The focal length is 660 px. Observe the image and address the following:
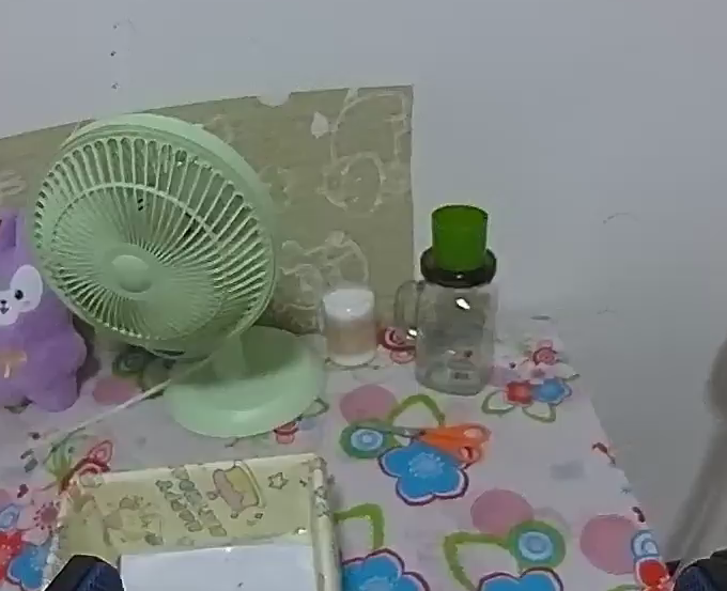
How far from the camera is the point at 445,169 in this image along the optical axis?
704 mm

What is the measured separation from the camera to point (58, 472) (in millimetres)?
600

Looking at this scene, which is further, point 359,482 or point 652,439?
point 652,439

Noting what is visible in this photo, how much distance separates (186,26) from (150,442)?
42.1 centimetres

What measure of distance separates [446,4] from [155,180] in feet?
1.134

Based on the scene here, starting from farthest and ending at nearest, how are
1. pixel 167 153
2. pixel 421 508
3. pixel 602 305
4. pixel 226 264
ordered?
pixel 602 305
pixel 421 508
pixel 226 264
pixel 167 153

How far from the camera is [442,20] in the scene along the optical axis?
2.035 ft

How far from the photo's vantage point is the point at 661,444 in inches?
37.03

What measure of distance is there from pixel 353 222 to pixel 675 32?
1.385 ft

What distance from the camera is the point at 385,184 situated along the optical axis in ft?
2.326

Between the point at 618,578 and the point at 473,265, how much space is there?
30.5cm

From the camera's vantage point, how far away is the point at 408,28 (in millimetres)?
623

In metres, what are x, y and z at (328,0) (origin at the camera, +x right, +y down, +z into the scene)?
(-0.037, -0.292, 0.605)

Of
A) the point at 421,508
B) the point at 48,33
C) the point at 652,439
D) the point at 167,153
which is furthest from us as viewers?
the point at 652,439

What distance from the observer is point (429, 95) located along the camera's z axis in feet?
2.171

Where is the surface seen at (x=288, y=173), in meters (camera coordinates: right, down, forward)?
(-0.081, -0.131, 0.697)

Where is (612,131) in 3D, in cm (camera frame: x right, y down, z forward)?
(27.5, -18.9, 68.9)

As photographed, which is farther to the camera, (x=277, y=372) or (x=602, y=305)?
(x=602, y=305)

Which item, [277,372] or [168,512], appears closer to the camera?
[168,512]

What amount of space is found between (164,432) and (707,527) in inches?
39.42

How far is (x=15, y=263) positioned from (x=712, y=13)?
812 mm

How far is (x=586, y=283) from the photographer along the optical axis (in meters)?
0.787

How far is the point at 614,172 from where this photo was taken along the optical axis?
71.4 cm
